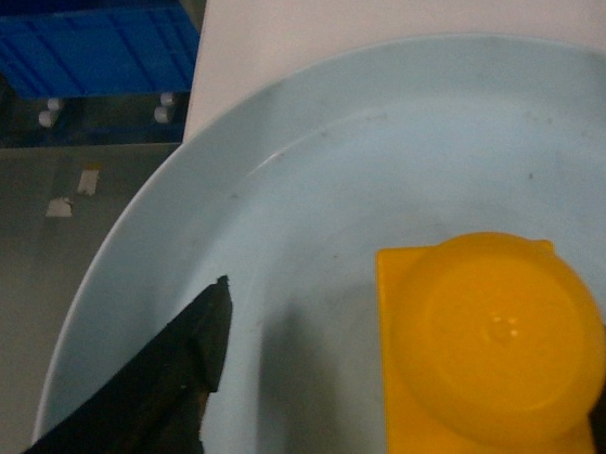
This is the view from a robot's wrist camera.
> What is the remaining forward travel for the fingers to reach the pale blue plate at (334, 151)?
4.1 centimeters
